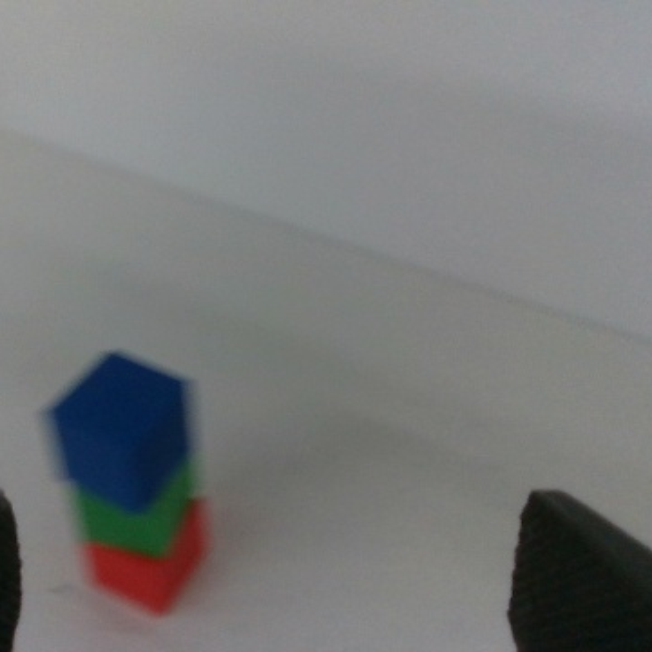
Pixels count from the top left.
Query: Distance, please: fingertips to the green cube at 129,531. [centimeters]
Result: 31.5 cm
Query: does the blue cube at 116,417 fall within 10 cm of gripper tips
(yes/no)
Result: no
